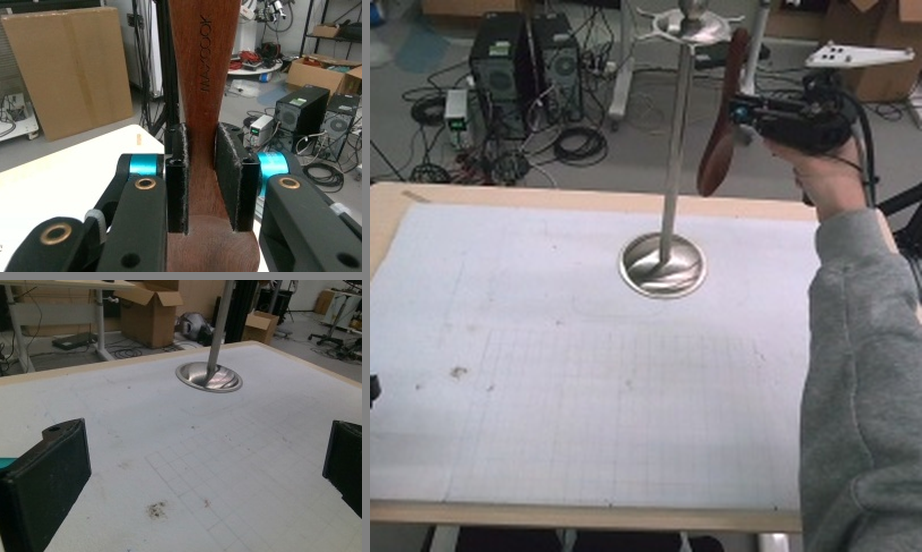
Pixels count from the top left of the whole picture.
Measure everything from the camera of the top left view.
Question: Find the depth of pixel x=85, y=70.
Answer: Pixel x=85, y=70 is at a depth of 181 cm.

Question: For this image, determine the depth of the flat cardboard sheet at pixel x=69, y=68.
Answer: Relative to the camera, the flat cardboard sheet at pixel x=69, y=68 sits at a depth of 175 cm.

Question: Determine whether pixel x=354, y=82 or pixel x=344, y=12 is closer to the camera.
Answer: Comparing how far pixel x=354, y=82 and pixel x=344, y=12 are from the camera, the nearer is pixel x=354, y=82.

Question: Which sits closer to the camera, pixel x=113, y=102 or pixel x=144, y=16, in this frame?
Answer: In the comparison between pixel x=113, y=102 and pixel x=144, y=16, the closer to the camera is pixel x=144, y=16.

